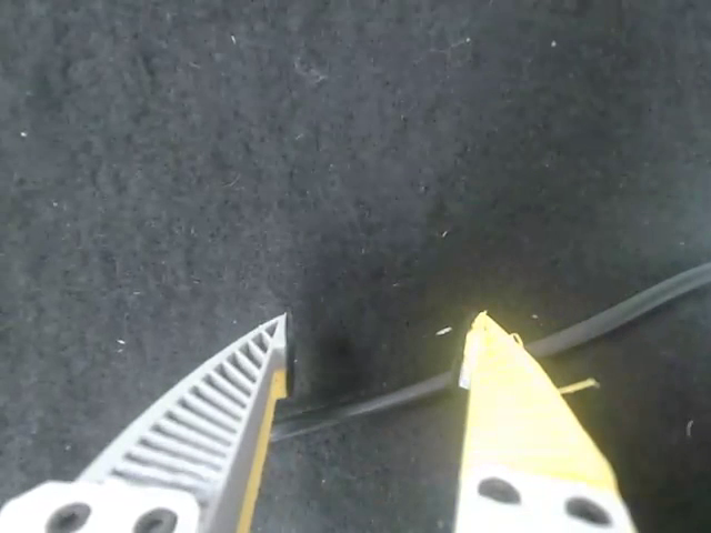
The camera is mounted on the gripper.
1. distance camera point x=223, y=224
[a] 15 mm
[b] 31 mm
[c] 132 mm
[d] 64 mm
c
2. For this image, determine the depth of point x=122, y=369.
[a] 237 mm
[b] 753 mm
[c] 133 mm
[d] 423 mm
c
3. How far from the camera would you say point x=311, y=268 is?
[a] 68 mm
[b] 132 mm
b
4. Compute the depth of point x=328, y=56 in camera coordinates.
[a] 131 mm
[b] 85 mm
a
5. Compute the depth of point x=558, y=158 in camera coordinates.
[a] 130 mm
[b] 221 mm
a
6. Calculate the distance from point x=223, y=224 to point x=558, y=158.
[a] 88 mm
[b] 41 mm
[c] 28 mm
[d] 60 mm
a
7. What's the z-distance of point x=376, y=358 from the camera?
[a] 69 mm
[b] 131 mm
b
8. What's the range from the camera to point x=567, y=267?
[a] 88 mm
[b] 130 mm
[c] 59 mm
b
